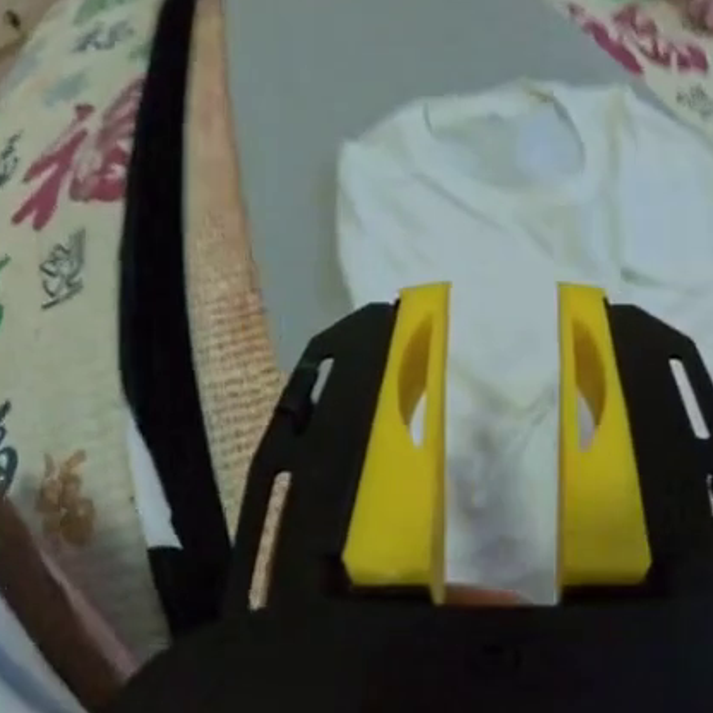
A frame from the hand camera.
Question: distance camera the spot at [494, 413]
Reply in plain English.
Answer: Roughly 34 centimetres from the viewpoint.

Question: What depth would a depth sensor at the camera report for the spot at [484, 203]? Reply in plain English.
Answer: The depth is 42 centimetres.

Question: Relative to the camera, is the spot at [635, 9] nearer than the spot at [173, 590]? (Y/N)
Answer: N

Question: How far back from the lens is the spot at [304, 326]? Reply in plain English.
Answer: The camera is 39 centimetres from the spot at [304, 326].

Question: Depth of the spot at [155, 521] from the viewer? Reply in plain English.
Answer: Maybe 34 centimetres.

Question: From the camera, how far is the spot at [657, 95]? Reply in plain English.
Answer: About 49 centimetres from the camera.

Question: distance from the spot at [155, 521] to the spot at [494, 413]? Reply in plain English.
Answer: Close to 26 centimetres.

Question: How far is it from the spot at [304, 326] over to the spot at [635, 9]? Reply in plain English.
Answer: That's roughly 81 centimetres.

